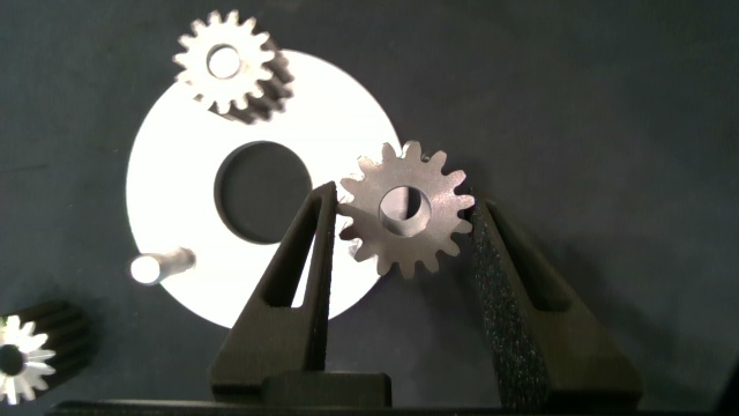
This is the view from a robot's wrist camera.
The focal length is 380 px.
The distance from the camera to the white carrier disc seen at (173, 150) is 17.9 centimeters.
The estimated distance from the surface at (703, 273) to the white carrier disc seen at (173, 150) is 26.3 centimeters.
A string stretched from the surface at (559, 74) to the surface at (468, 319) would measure 12.7 centimeters.
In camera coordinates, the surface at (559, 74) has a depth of 17.9 centimeters.
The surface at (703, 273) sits 18.0 centimeters from the camera.
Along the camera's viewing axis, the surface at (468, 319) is 18.6 centimeters out.
